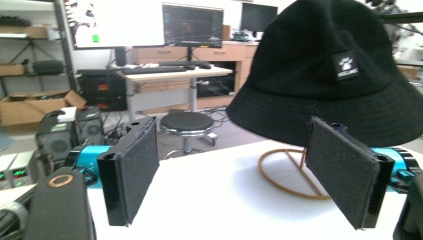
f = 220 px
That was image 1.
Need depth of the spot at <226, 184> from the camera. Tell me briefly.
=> 36.8 cm from the camera.
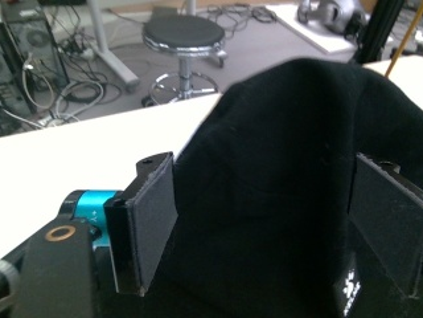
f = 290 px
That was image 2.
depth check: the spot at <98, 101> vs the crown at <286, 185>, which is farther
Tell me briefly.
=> The more distant is the spot at <98, 101>.
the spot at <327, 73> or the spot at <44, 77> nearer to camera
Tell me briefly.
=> It looks like the spot at <327, 73> is nearer.
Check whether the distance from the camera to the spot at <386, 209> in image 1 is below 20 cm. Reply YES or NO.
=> NO
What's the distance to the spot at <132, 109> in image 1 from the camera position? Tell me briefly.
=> 168.0 cm or so.
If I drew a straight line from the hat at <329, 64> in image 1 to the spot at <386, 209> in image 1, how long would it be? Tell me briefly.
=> Straight line: 24.5 cm.
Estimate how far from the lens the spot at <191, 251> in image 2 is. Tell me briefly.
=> Estimated at 17.9 cm.
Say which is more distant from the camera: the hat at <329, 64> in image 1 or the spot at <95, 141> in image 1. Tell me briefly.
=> The spot at <95, 141> in image 1.
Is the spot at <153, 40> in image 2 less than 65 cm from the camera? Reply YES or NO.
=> NO
